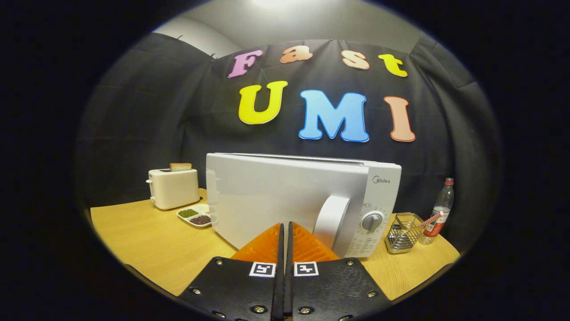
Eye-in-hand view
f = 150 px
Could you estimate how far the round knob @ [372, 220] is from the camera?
189 millimetres

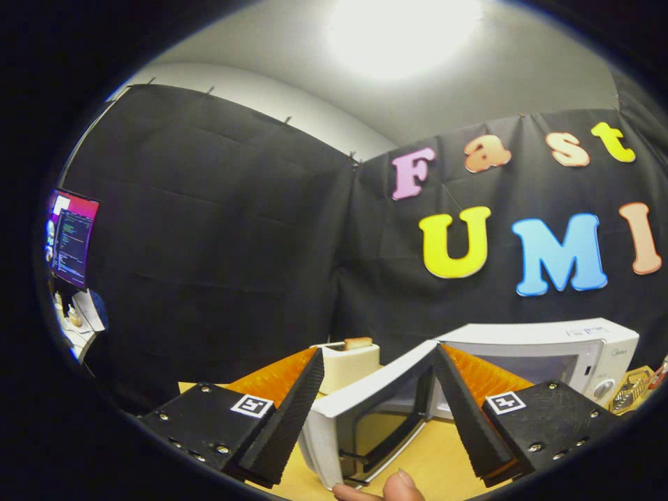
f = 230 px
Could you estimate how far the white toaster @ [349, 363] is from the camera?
548 millimetres

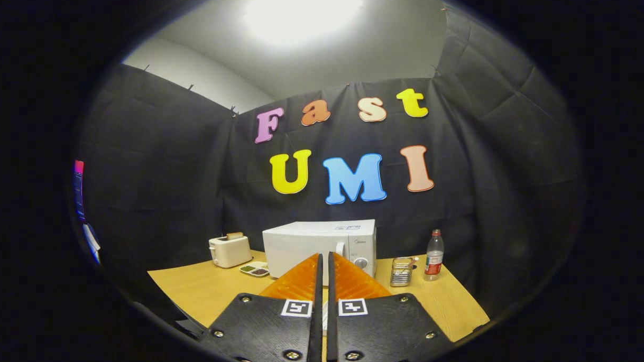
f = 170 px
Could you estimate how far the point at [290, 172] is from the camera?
1086 millimetres

